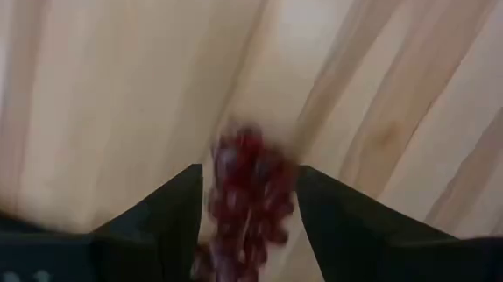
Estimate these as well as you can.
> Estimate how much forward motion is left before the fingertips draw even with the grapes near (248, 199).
5.8cm
